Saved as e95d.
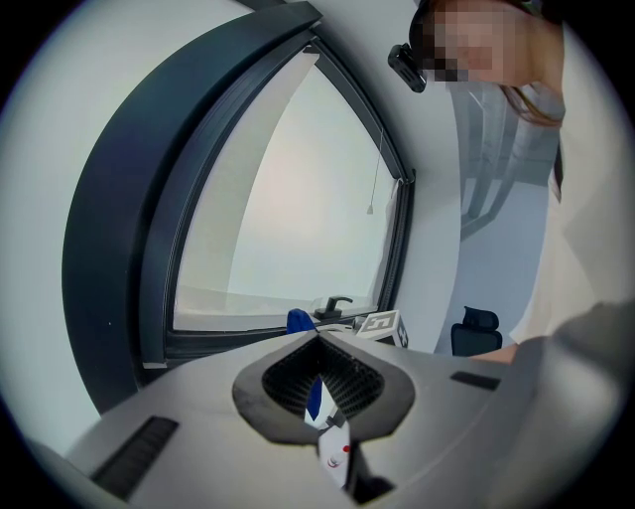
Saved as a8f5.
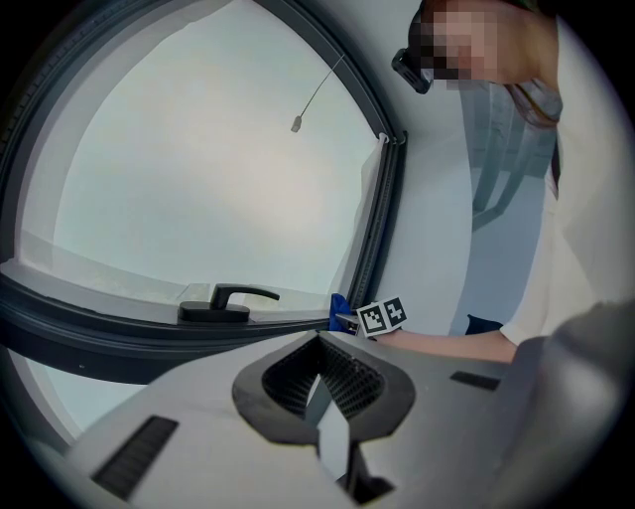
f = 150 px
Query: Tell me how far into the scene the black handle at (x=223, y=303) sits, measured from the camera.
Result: Around 21.8 cm.
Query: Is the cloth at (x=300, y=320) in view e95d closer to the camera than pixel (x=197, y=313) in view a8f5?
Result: No.
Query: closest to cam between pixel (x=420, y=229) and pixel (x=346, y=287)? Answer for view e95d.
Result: Pixel (x=346, y=287).
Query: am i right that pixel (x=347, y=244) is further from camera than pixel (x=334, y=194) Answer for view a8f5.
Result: Yes.
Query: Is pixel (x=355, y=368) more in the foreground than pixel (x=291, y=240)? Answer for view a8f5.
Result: Yes.
